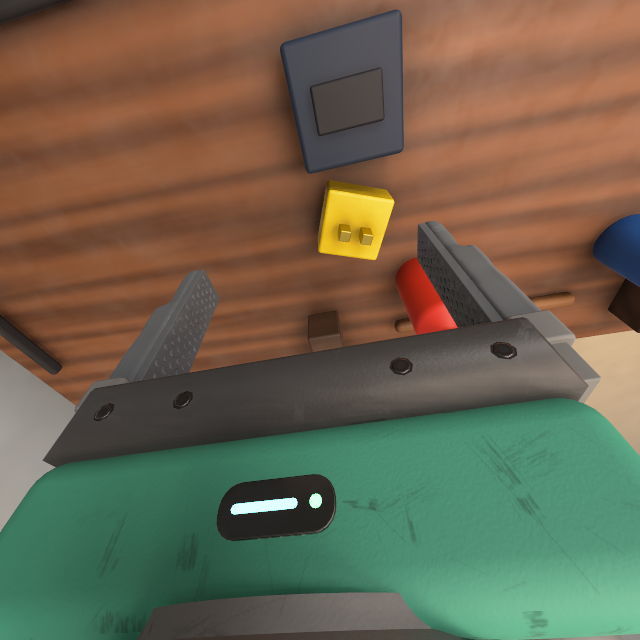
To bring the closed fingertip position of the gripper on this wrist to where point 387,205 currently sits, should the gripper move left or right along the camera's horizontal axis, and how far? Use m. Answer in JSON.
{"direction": "right", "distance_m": 0.065}

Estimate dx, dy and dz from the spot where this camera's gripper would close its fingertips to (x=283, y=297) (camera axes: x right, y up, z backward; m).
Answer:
(-0.041, -0.002, -0.204)

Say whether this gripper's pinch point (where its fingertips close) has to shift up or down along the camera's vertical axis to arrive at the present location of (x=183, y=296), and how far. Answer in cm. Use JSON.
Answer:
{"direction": "down", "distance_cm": 1.9}

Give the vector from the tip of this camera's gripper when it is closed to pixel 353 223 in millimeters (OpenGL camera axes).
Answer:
(36, 59, -109)

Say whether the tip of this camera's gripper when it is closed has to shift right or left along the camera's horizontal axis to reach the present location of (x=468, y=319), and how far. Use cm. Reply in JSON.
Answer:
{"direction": "right", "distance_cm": 5.6}

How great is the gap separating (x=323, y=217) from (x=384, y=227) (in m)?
0.057

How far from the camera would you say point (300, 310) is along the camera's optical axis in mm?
367

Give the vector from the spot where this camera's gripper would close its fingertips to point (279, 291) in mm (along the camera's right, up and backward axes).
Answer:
(-45, 5, -198)

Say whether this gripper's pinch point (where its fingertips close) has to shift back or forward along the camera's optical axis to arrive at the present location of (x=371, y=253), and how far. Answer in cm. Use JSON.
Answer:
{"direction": "forward", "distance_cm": 12.9}

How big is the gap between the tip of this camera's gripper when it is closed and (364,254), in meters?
0.143

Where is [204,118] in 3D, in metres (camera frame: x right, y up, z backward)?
(-0.096, 0.168, -0.235)

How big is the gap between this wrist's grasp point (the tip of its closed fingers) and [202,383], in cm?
9.6

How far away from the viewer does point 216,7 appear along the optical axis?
19.5 cm

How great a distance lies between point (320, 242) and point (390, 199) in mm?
73

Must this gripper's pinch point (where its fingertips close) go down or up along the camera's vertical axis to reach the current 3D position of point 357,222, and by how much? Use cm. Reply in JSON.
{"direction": "up", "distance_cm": 6.0}

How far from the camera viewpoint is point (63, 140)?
243mm

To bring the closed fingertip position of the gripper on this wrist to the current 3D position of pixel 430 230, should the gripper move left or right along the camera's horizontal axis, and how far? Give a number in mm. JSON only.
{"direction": "right", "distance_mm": 56}

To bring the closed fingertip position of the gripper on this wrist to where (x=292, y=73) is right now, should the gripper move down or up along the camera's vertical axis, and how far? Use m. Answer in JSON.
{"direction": "up", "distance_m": 0.137}

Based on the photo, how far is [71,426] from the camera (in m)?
0.067

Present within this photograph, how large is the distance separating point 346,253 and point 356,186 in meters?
0.061
